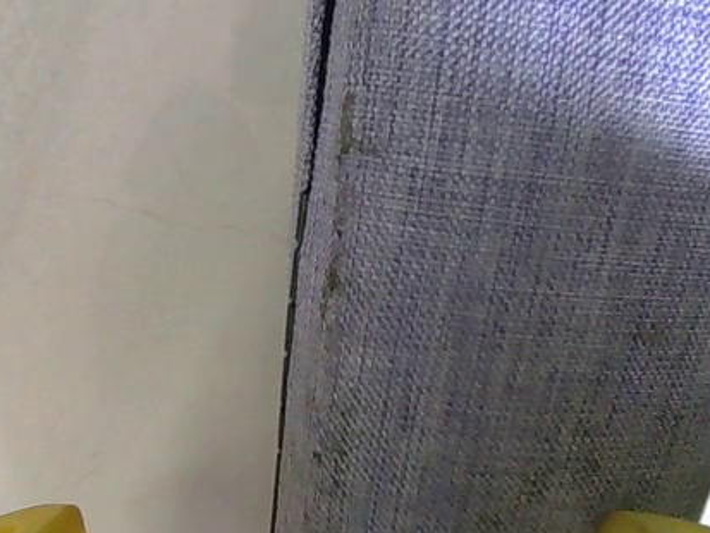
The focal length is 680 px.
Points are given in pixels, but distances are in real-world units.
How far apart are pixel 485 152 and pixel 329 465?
0.043 metres

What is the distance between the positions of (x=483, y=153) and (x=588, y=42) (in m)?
0.016

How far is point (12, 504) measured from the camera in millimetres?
121

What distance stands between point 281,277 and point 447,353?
1.52 inches

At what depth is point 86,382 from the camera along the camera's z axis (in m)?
0.115

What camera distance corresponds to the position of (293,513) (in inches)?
3.58

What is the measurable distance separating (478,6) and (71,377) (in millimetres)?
88

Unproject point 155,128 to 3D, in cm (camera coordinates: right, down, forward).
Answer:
(-3.1, -2.1, 10.4)

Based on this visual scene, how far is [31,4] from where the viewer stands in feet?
0.322

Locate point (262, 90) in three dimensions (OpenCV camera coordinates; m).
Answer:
(-0.014, -0.027, 0.103)

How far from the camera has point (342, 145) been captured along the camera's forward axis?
0.078 m

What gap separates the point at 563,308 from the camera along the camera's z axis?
0.082 m

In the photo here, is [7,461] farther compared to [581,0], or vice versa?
[7,461]

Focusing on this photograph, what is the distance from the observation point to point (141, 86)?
102 mm

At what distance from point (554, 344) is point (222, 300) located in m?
0.055

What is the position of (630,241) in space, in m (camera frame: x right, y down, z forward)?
(0.033, -0.003, 0.081)

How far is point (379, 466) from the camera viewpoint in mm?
84

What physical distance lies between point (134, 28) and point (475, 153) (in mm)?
56

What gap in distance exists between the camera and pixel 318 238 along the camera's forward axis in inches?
3.24

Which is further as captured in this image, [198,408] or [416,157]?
[198,408]

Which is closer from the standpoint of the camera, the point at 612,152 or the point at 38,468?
the point at 612,152
